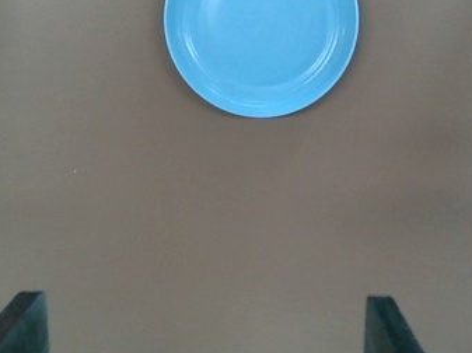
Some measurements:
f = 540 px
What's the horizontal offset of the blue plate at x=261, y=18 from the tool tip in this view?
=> 1.2 inches right
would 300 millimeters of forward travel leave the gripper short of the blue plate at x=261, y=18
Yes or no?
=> Yes
